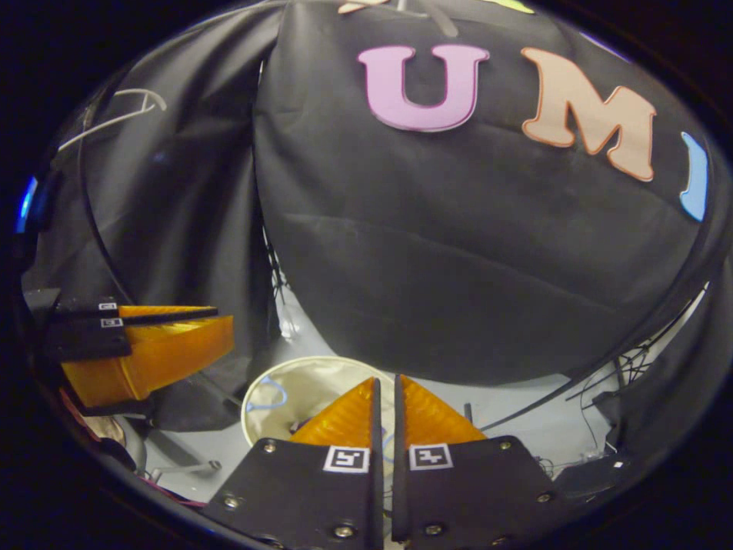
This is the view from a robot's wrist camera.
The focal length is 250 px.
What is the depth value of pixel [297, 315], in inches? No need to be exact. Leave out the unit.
37

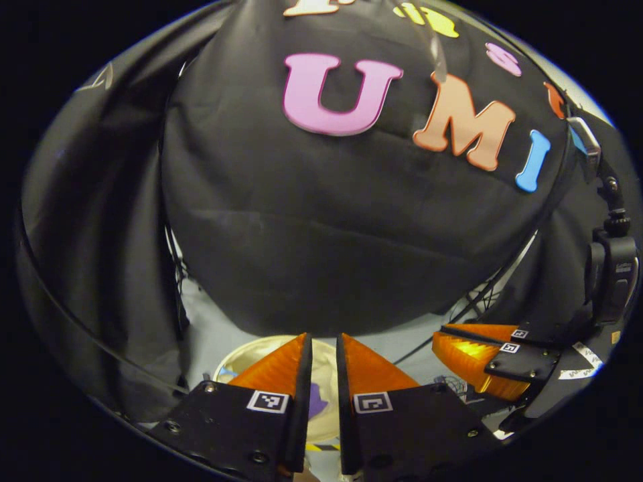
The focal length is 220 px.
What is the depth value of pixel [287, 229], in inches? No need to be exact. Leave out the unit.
24

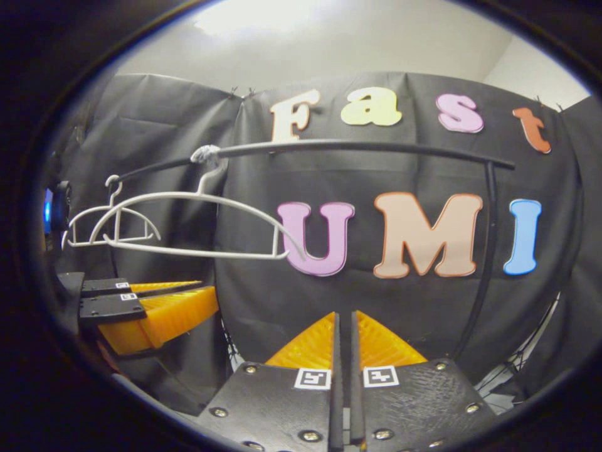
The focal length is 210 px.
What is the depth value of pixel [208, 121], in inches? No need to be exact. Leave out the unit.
33

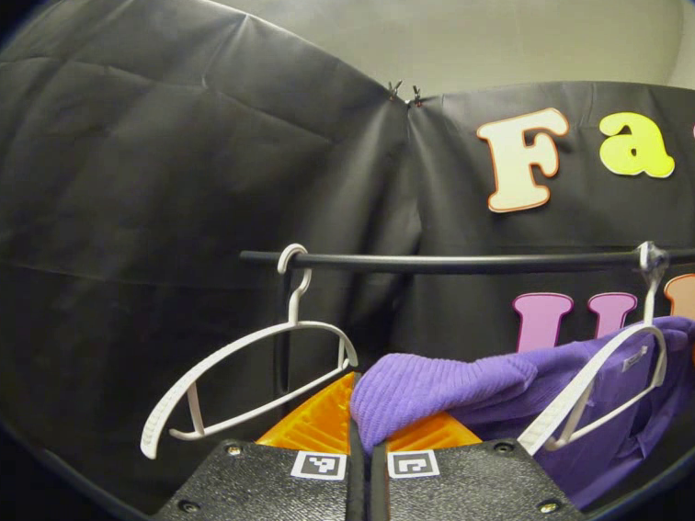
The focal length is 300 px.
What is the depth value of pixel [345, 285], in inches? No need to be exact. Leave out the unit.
25

